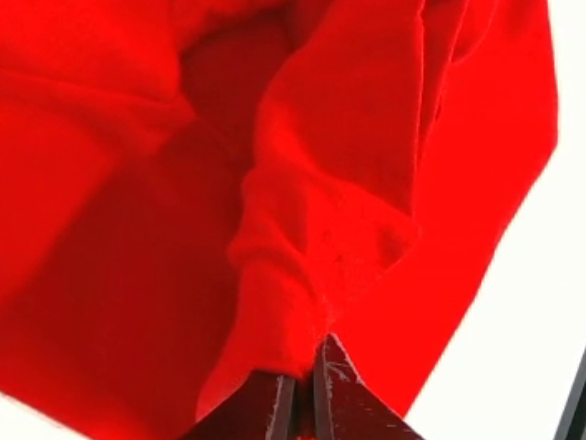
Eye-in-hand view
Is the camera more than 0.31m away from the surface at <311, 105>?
Nope.
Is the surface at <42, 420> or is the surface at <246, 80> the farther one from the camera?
The surface at <246, 80>.
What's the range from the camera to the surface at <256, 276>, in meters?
Around 0.146m.
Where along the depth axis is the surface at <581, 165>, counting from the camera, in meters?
Around 0.418m.
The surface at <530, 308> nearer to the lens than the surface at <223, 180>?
Nope.
